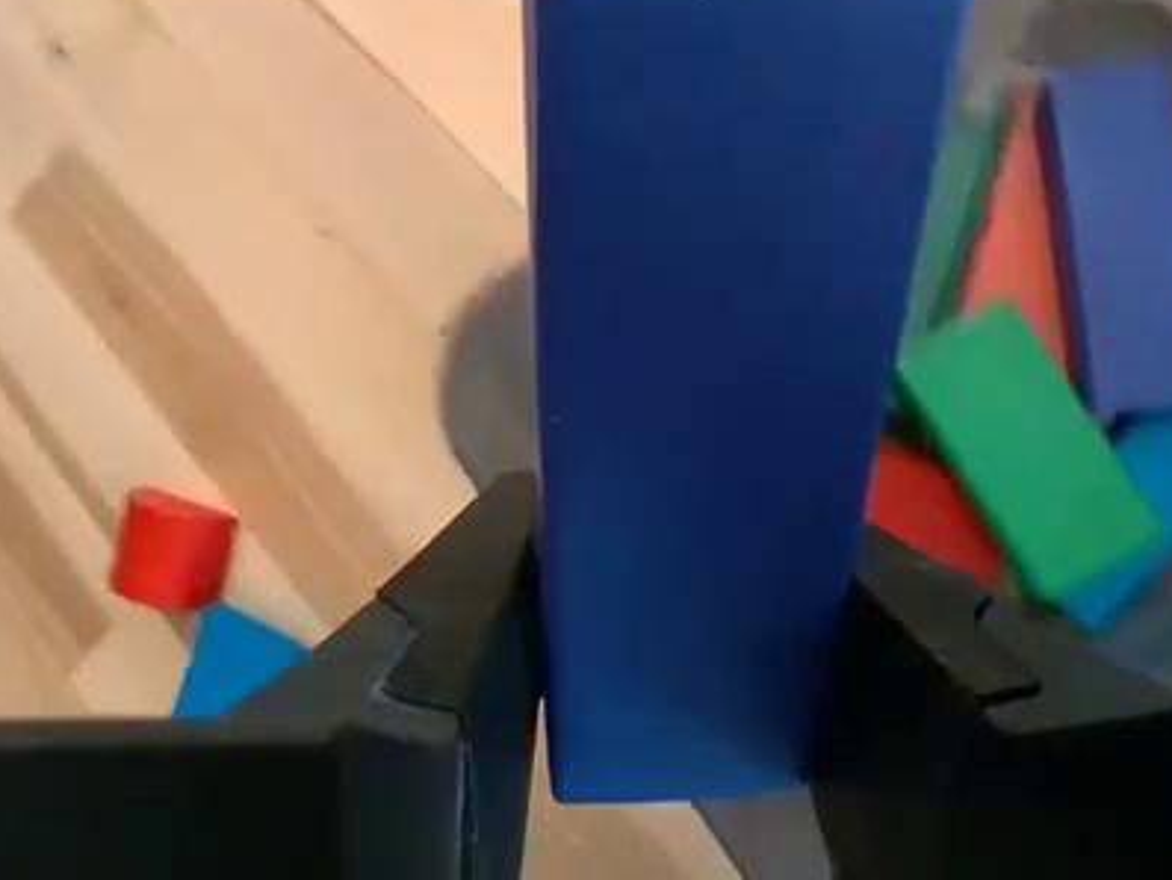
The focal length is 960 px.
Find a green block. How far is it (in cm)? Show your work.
Position in the image: (993, 397)
Opposite edges: (948, 326), (1103, 570)
Apparent size = sqrt((1103 - 948)^2 + (570 - 326)^2) = 289 px
Real size ≈ 6.1 cm
Distance = focal length * real size / apparent size = 960 * 6.1 / 289 = 20.3 cm
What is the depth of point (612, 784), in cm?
8.9
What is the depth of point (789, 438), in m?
0.071
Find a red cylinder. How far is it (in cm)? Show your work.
Position in the image: (178, 535)
Opposite edges: (159, 605), (186, 499)
Apparent size = sqrt((186 - 159)^2 + (605 - 499)^2) = 109 px
Real size ≈ 3.2 cm
Distance = focal length * real size / apparent size = 960 * 3.2 / 109 = 28.2 cm
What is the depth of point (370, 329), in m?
0.293
